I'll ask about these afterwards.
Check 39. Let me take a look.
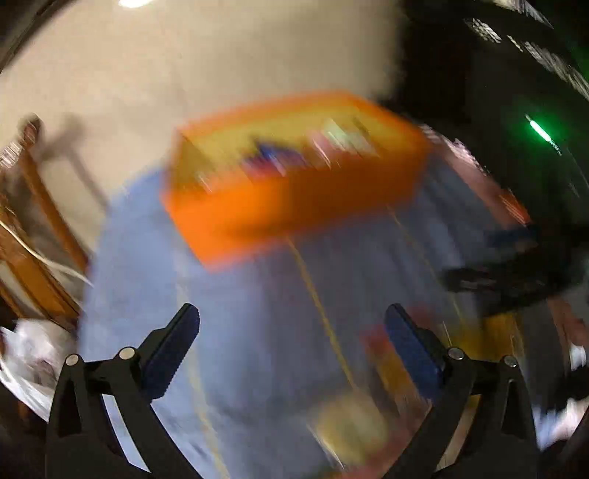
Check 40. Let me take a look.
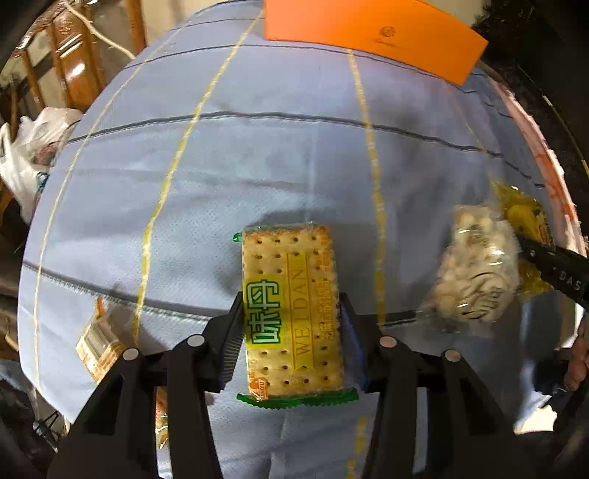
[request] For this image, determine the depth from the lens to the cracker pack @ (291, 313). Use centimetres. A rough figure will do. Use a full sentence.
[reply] In this image, the depth of the cracker pack @ (291, 313) is roughly 11 cm.
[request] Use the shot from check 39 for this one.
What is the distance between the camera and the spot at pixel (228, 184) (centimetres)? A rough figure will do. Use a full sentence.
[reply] Relative to the camera, the spot at pixel (228, 184) sits at a depth of 22 cm.
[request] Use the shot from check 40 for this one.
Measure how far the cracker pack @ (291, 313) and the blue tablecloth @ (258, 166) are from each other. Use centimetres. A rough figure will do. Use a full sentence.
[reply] Between the cracker pack @ (291, 313) and the blue tablecloth @ (258, 166), the distance is 11 cm.
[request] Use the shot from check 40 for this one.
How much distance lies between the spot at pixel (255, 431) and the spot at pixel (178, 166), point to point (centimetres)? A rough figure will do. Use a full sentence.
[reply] The direct distance between the spot at pixel (255, 431) and the spot at pixel (178, 166) works out to 21 cm.
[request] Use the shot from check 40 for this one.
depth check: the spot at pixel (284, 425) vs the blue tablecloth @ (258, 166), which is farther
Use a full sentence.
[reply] Of the spot at pixel (284, 425) and the blue tablecloth @ (258, 166), the one farther from the camera is the blue tablecloth @ (258, 166).
